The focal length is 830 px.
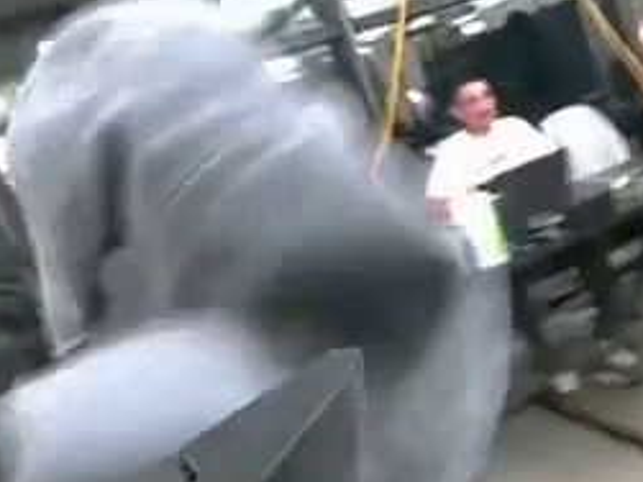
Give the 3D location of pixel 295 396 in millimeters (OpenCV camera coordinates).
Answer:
(-2, 17, 92)

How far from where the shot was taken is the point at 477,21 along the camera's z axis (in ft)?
13.790

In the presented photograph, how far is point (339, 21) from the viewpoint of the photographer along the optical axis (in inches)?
160.53

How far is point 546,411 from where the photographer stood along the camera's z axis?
3.314m

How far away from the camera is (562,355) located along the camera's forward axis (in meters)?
3.406

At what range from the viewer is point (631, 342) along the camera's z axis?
3.491m

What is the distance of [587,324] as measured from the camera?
3577 millimetres

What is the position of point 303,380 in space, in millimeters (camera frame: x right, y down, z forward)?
(-2, 16, 95)

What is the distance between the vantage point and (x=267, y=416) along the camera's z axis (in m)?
0.086

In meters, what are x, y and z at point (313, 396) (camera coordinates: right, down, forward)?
(0.000, 0.017, 0.091)

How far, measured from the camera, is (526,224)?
268.7 cm

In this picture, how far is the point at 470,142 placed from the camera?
11.400ft
